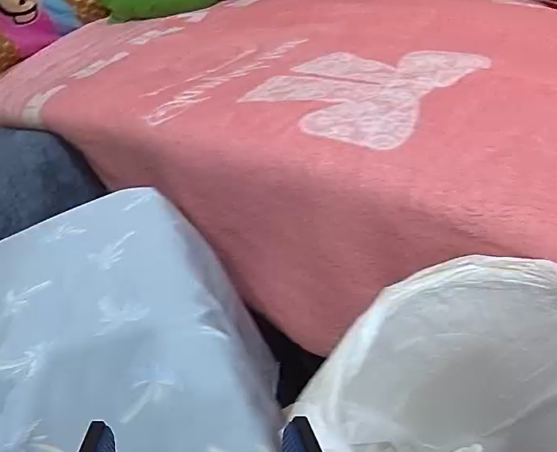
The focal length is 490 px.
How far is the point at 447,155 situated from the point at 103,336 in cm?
30.9

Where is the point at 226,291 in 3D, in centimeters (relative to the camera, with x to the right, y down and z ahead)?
(-5.3, 6.7, 49.7)

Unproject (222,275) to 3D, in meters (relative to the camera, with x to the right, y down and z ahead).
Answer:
(-0.058, 0.051, 0.506)

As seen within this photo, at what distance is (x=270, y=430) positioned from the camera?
270 mm

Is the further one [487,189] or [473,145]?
[473,145]

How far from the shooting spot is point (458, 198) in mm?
346

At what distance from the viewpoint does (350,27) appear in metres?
0.729

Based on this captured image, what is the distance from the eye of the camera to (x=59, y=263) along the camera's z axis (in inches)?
17.19

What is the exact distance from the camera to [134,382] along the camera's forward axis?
0.303 meters

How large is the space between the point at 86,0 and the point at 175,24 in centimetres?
35.4

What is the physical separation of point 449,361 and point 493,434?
11.0cm

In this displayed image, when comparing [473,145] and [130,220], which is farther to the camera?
[130,220]

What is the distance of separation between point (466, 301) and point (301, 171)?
7.12 inches

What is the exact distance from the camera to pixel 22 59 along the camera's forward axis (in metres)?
1.044

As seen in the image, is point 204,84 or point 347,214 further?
point 204,84

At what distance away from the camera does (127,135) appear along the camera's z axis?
23.53 inches

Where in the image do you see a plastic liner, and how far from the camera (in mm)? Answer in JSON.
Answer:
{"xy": [512, 371], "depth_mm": 343}

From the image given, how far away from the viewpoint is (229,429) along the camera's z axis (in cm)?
26.4
